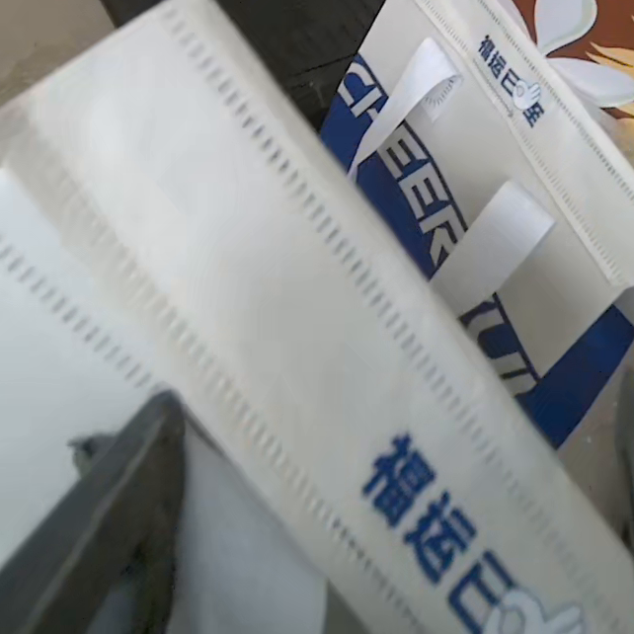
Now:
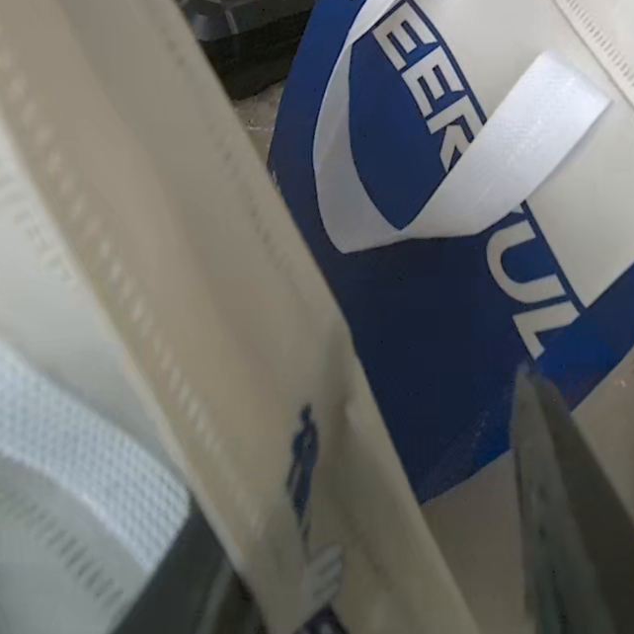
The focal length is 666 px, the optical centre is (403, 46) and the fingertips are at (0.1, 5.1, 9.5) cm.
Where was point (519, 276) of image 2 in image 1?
[492, 352]
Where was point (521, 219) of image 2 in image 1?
[493, 307]
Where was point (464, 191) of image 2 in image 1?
[451, 282]
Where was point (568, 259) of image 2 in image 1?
[527, 340]
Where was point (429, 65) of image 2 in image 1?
[420, 177]
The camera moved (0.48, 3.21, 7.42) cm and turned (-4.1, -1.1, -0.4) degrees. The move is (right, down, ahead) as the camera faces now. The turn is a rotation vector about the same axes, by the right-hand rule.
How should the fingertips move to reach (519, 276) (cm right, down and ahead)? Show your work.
In image 1: (492, 352)
Lens distortion: small, but non-square pixels can throw off triangulation
Depth ≈ 22.6 cm
Right of the camera ≈ 4.0 cm
Down from the camera ≈ 7.3 cm
Offset = (right, down, depth) - fingertips = (4.0, 7.3, 22.6) - (0.1, 5.1, 9.5) = (3.9, 2.2, 13.1) cm
Between the fingers? no
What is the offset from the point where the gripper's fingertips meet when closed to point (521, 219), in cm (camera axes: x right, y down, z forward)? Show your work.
In image 1: (493, 307)
Lens distortion: small, but non-square pixels can throw off triangulation
Depth ≈ 22.8 cm
Right of the camera ≈ 4.1 cm
Down from the camera ≈ 5.5 cm
Offset = (right, down, depth) - fingertips = (4.1, 5.5, 22.8) - (0.1, 5.1, 9.5) = (4.0, 0.4, 13.3) cm
Between the fingers? no
